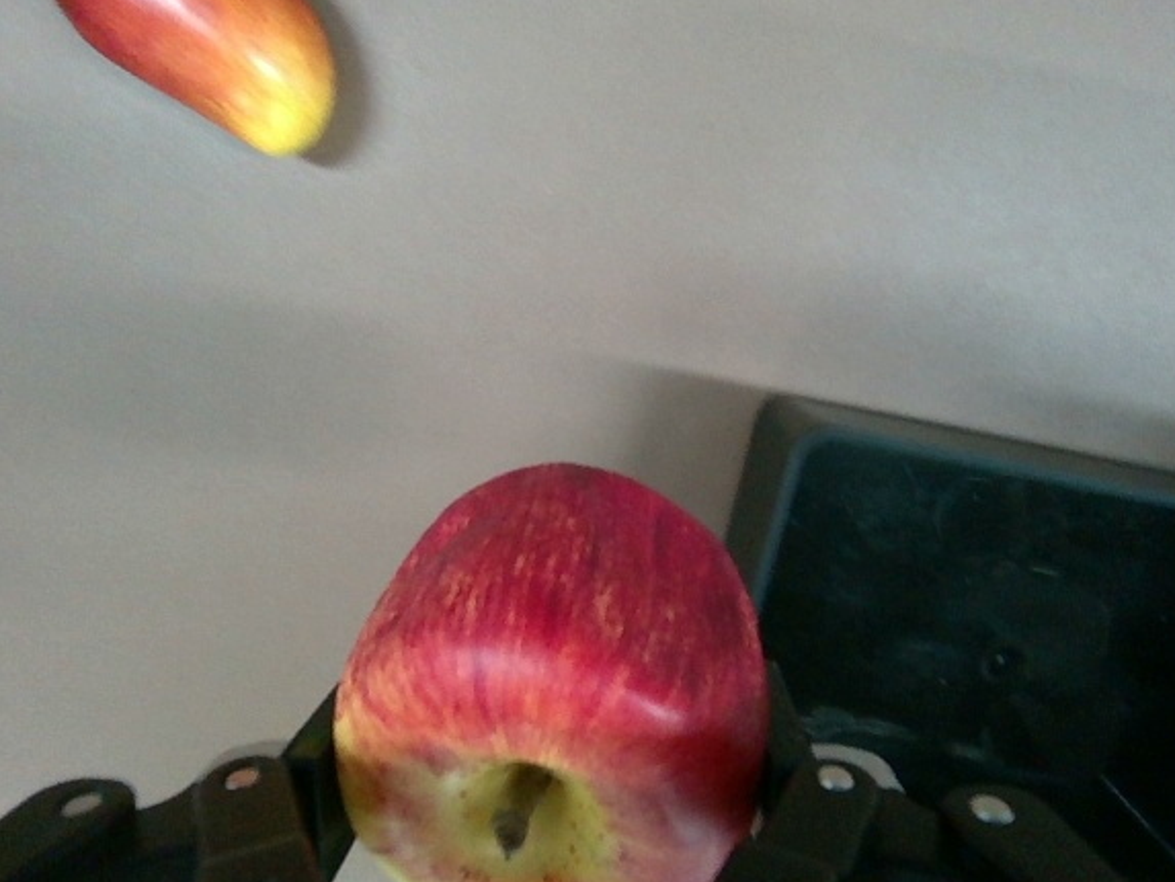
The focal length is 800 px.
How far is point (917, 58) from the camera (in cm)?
33.1
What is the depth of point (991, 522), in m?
0.383
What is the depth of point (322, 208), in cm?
34.5
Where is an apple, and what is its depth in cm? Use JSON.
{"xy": [550, 718], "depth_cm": 10.7}
